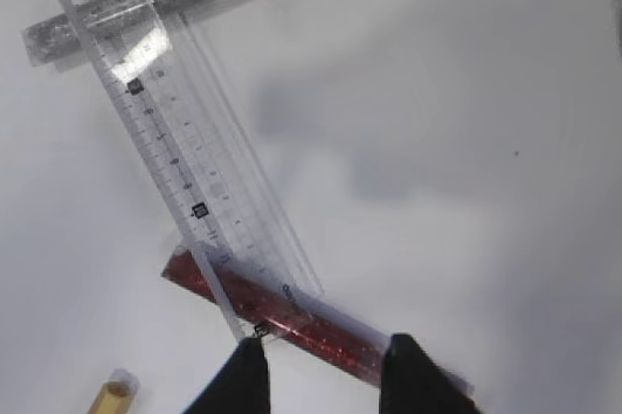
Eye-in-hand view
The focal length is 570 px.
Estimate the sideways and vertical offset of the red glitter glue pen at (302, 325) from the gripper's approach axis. Go 0.2 inches to the left and 2.0 inches down.
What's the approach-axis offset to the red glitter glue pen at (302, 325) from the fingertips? Looks like 3.4 inches.
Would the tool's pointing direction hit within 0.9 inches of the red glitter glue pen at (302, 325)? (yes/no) no
